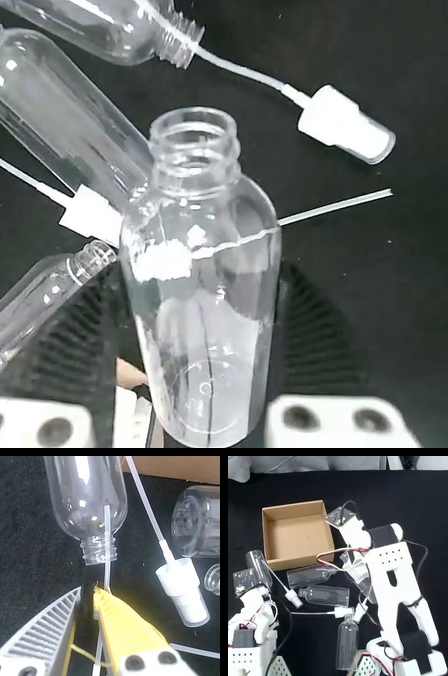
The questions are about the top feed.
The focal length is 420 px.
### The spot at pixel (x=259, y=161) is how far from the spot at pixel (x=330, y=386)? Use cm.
About 15.1 cm apart.

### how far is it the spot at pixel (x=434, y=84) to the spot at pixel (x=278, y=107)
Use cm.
Roughly 7.6 cm in a straight line.

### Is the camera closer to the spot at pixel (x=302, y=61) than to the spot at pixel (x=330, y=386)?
no

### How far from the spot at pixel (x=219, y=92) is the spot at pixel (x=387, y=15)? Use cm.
Somewhere around 8.5 cm.

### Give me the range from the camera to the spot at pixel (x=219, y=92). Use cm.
The spot at pixel (x=219, y=92) sits about 21.0 cm away.

